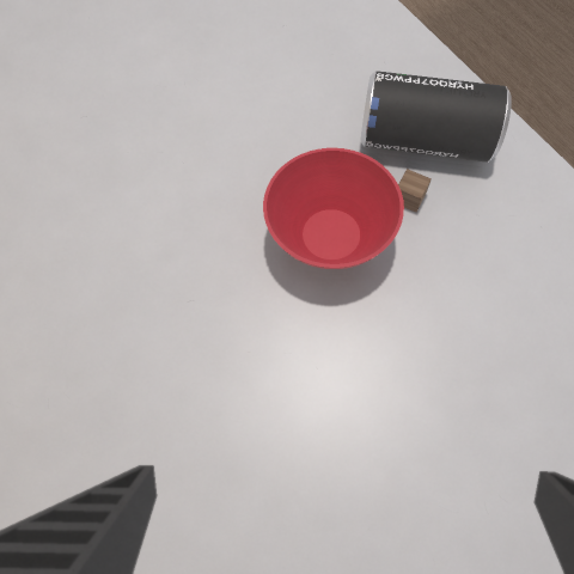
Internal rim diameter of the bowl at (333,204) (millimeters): 105
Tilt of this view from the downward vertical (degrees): 24
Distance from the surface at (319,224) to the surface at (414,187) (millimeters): 88
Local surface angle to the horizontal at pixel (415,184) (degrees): 0
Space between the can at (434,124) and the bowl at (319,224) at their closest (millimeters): 37
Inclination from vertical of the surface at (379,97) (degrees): 66
